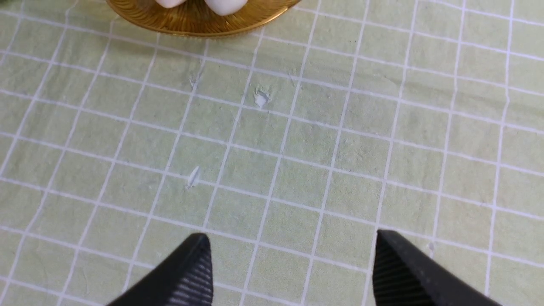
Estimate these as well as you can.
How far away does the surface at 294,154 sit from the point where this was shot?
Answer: 35.2 cm
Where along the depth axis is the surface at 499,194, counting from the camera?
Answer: 34.0 cm
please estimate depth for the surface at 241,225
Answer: 33.5 cm
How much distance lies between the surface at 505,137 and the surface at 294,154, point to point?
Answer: 19.4 cm
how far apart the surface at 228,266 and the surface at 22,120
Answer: 23.8 cm
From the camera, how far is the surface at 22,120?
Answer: 36.3 cm
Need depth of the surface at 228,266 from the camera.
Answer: 32.5 cm
